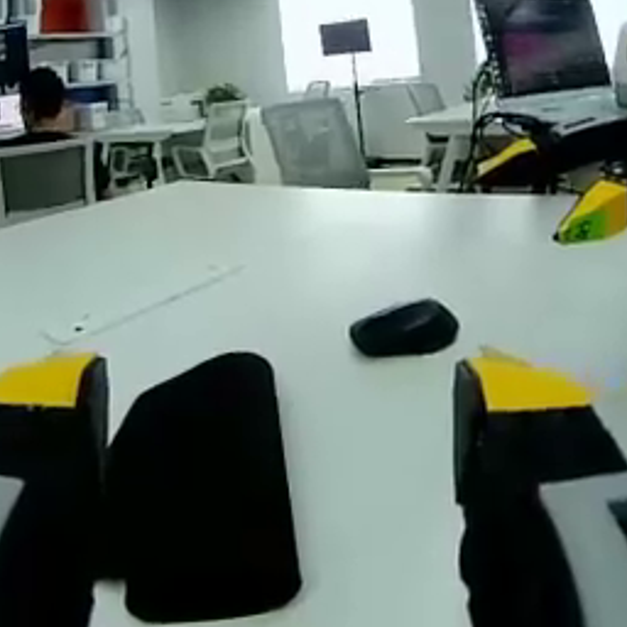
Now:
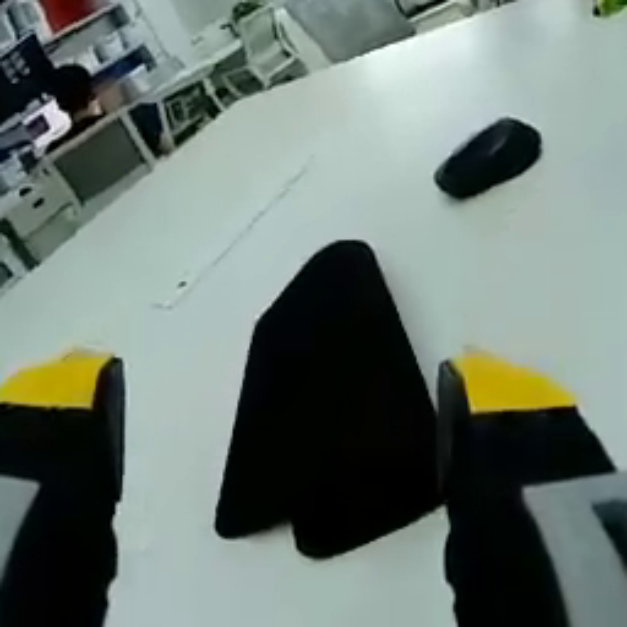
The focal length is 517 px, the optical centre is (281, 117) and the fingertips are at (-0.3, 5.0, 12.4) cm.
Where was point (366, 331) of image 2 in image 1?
[248, 447]
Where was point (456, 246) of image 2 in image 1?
[351, 398]
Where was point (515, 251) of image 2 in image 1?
[404, 420]
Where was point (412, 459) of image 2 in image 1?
[264, 568]
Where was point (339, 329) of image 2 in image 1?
[224, 434]
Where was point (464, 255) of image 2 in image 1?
[355, 409]
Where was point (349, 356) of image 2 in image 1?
[226, 459]
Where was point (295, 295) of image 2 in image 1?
[189, 384]
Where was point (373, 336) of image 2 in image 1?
[253, 455]
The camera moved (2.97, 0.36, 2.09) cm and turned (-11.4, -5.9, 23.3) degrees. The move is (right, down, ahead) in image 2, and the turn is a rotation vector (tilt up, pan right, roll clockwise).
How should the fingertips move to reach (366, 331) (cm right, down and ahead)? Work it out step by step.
Same point in image 1: (248, 447)
Lens distortion: too large to triangulate
Depth ≈ 30.5 cm
Right of the camera ≈ 5.4 cm
Down from the camera ≈ 13.6 cm
Offset = (right, down, depth) - fingertips = (5.4, 13.6, 30.5) - (-0.3, 5.0, 12.4) = (5.7, 8.6, 18.1) cm
Between the fingers? no
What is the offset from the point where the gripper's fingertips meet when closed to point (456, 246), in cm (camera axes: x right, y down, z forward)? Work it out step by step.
Same point in image 1: (351, 398)
Lens distortion: too large to triangulate
Depth ≈ 35.6 cm
Right of the camera ≈ 12.9 cm
Down from the camera ≈ 9.5 cm
Offset = (right, down, depth) - fingertips = (12.9, 9.5, 35.6) - (-0.3, 5.0, 12.4) = (13.2, 4.5, 23.2) cm
Between the fingers? no
